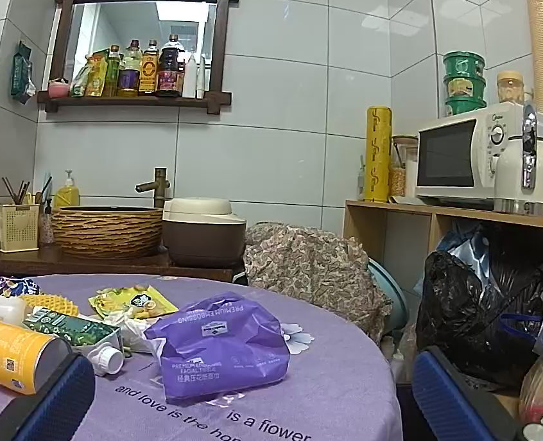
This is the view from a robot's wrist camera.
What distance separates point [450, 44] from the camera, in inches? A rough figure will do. 50 in.
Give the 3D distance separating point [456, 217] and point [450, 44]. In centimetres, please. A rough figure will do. It's about 75 cm.
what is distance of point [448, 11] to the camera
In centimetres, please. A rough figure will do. Maybe 126 cm.
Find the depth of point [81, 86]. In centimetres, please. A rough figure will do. Looks like 131 cm.
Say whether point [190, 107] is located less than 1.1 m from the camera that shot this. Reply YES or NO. NO.
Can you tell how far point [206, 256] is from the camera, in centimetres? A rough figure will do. Maybe 105 cm.
